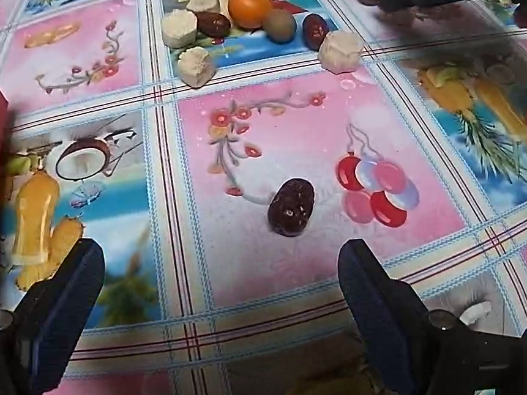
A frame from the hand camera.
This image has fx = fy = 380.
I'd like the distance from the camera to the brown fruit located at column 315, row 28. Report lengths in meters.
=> roughly 0.237 meters
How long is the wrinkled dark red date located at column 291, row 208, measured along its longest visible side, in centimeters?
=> roughly 2.6 centimeters
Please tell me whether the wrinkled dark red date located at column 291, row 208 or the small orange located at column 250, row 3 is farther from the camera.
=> the small orange
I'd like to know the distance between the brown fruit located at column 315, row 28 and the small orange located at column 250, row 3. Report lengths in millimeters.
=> roughly 48 millimeters
